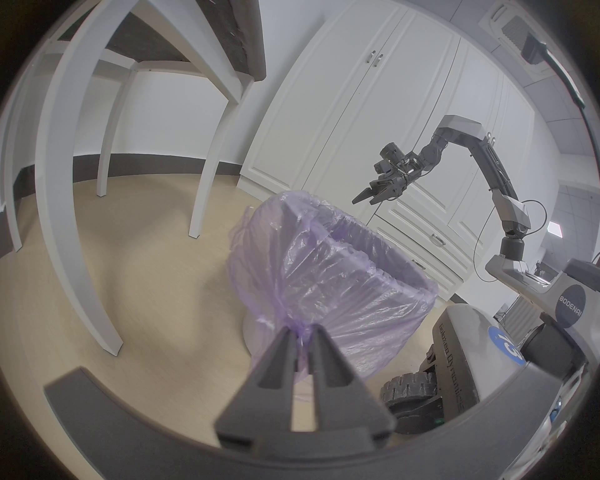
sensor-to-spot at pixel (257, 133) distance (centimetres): 81.3
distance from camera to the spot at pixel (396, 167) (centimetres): 37.3
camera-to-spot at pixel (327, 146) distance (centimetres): 75.1
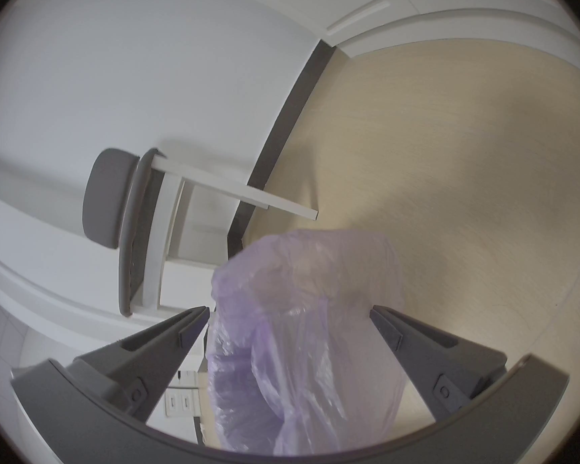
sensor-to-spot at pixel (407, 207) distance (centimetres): 26.7
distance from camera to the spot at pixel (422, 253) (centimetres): 23.3
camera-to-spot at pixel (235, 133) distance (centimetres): 71.2
